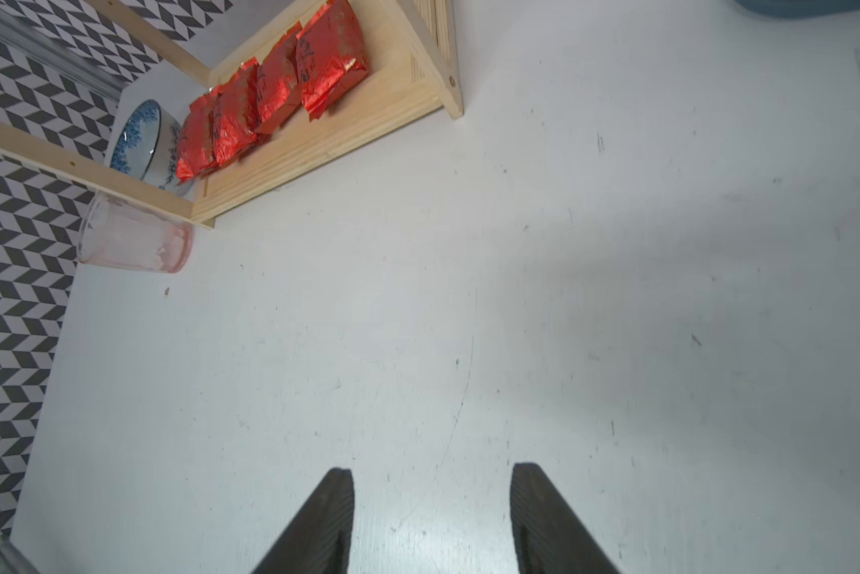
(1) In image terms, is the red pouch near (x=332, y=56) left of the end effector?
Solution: yep
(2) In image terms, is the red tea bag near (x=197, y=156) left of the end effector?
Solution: yep
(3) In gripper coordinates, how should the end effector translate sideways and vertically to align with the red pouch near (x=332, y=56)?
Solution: 5.6 cm to the left, 11.4 cm up
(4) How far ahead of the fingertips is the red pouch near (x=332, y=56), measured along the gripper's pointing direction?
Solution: ~22.8 cm
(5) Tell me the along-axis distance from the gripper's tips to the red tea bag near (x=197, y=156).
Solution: ~29.9 cm
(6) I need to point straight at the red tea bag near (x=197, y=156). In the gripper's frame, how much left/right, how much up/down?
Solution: 21.6 cm to the left, 4.0 cm up
